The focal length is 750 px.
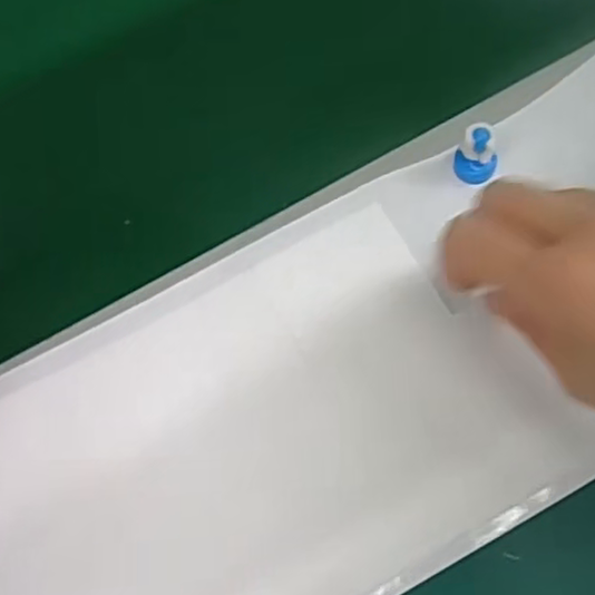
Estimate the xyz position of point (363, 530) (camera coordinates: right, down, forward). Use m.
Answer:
(0.025, 0.088, 0.278)

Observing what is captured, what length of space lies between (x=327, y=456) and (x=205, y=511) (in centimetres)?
5.0

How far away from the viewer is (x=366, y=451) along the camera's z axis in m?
0.286

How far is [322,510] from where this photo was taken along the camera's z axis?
0.926 ft

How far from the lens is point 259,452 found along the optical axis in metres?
0.289

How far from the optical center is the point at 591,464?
0.272 metres

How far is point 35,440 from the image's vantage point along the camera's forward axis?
0.304 metres

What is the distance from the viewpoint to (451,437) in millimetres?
281

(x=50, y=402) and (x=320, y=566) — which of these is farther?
(x=50, y=402)

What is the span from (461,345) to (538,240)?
0.074m

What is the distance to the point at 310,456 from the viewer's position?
0.288 m

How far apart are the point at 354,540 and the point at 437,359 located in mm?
75

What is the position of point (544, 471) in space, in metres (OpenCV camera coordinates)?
(0.092, 0.065, 0.272)

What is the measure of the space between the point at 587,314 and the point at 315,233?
0.424ft

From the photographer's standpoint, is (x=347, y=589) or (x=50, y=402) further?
(x=50, y=402)

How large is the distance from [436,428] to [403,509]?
33mm

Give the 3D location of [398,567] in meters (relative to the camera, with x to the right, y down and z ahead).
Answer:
(0.037, 0.100, 0.272)

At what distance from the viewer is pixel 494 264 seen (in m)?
0.228

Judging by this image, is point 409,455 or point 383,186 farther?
point 383,186

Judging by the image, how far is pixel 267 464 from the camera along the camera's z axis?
11.35 inches
